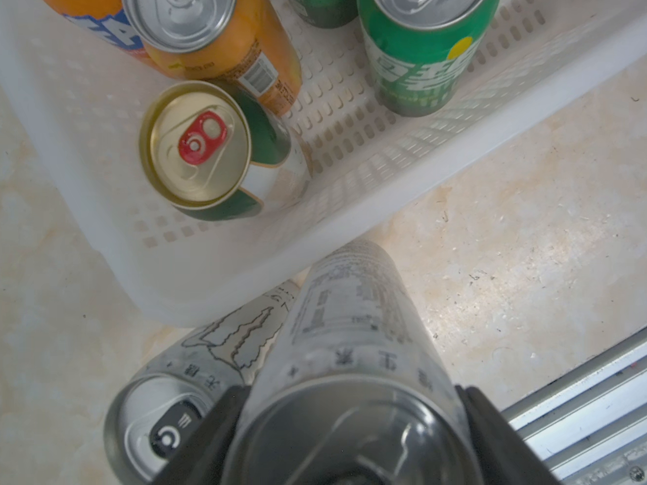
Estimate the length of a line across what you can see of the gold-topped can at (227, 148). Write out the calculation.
Actual size ≈ 5.9 cm
Edge pixels: (175, 207), (264, 108)
Size in pixels = sqrt((264 - 175)^2 + (207 - 108)^2) = 133 px
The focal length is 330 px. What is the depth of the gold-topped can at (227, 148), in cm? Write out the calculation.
Distance = focal length * actual size / size in pixels = 330 * 5.9 / 133 = 14.6 cm
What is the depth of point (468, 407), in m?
0.08
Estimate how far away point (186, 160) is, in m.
0.15
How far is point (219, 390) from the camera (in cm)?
13.5
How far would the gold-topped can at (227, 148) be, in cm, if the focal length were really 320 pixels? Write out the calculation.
Distance = focal length * actual size / size in pixels = 320 * 5.9 / 133 = 14.2 cm
